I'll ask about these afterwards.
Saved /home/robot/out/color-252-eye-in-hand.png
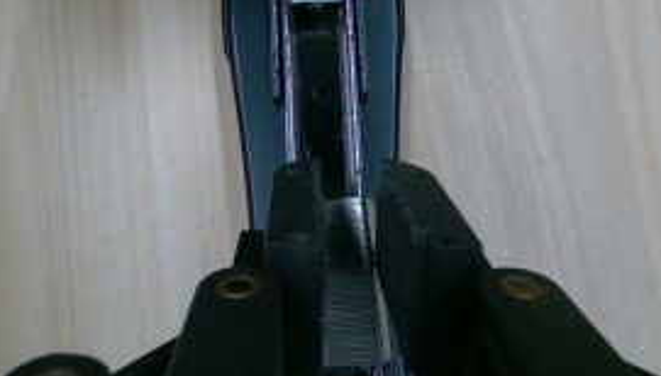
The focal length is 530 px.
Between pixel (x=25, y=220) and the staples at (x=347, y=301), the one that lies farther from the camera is pixel (x=25, y=220).
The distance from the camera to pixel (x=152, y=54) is 162 mm.
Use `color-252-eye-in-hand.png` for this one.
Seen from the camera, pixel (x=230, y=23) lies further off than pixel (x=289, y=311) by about 73 mm.
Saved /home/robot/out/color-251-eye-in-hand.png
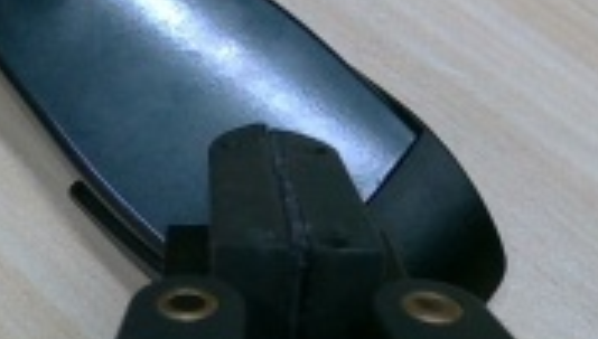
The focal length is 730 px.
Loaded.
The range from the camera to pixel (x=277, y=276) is 76 mm.
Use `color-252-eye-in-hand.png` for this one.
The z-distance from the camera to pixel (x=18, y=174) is 157 mm.
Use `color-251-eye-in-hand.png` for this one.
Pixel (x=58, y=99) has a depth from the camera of 118 mm.
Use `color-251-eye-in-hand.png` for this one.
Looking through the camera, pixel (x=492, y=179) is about 140 mm away.
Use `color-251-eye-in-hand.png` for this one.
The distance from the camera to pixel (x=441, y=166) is 121 mm.
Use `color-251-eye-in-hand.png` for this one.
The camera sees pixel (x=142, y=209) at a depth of 100 mm.
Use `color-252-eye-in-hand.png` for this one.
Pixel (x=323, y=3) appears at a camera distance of 104 mm.
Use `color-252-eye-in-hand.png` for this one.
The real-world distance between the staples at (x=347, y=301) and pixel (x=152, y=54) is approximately 109 mm.
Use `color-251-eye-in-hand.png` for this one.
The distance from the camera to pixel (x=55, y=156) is 131 mm.
